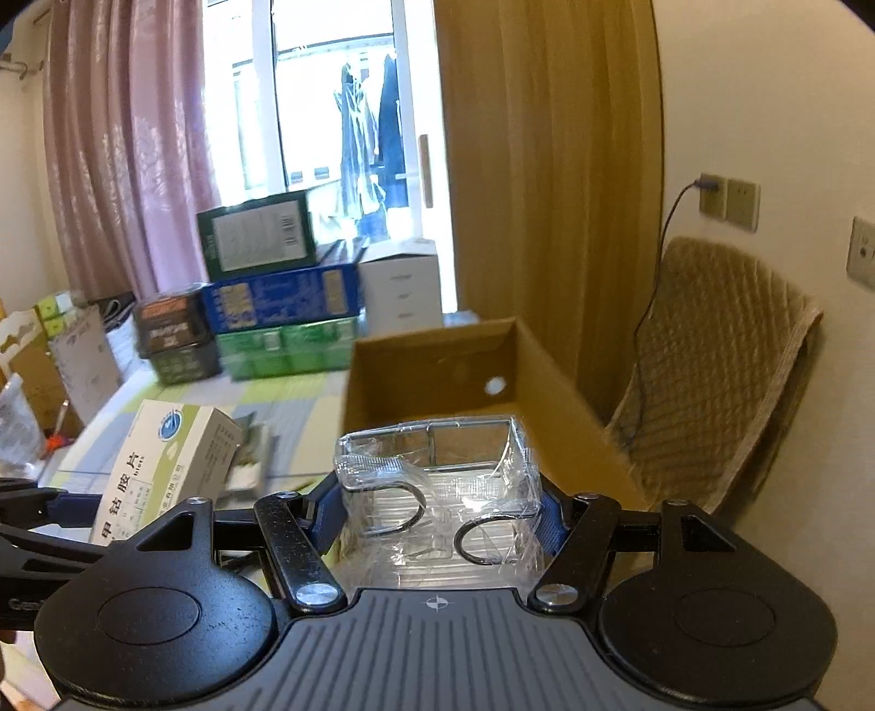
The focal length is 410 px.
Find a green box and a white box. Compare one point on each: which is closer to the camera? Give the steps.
Green box: pixel (262, 235), depth ≈ 58.2 cm
White box: pixel (399, 275), depth ≈ 64.8 cm
Comparison: 58.2 < 64.8
Answer: green box
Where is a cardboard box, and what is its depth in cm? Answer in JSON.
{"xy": [178, 450], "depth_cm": 16.9}
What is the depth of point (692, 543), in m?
0.07
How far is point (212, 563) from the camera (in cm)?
5.9
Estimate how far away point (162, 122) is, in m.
1.18
